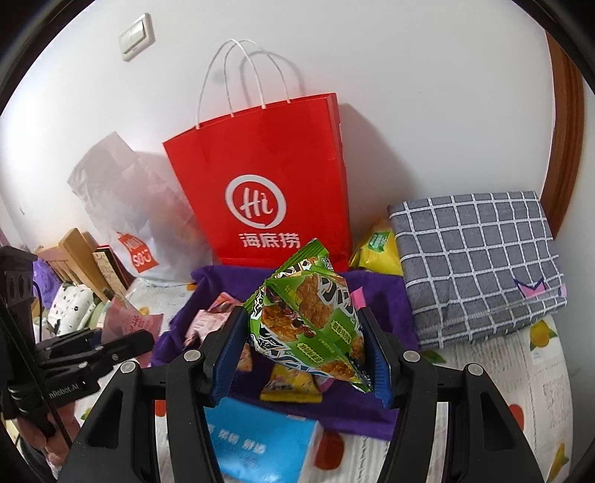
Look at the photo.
Is distance camera to the spot at (343, 73) smaller than 8 in?
A) Yes
B) No
B)
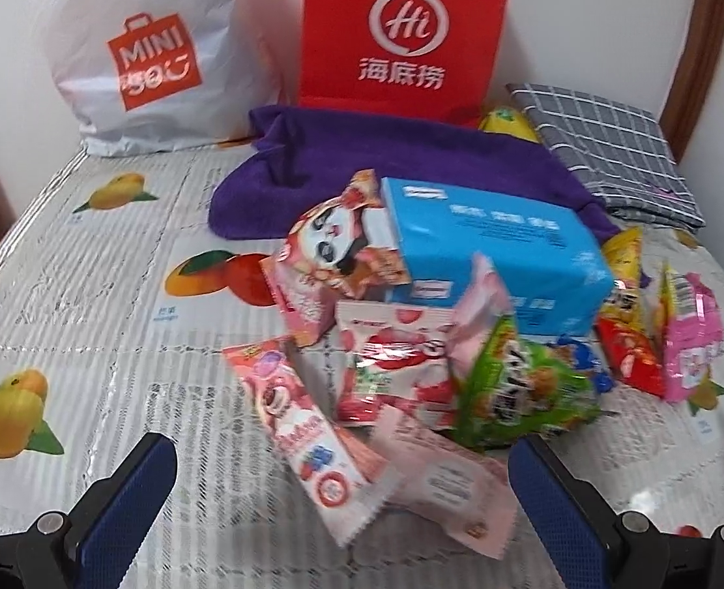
Is distance camera to the spot at (650, 514) smaller than 3 in?
A) Yes
B) No
B)
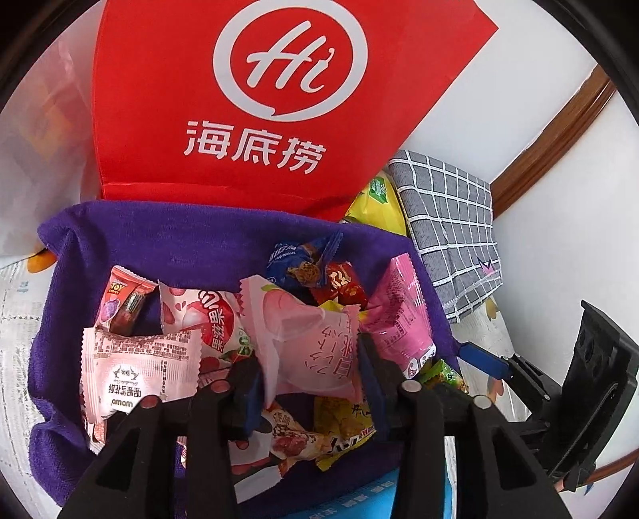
Is distance camera to the spot at (242, 142) smaller than 2.5 in?
A) No
B) Yes
A)
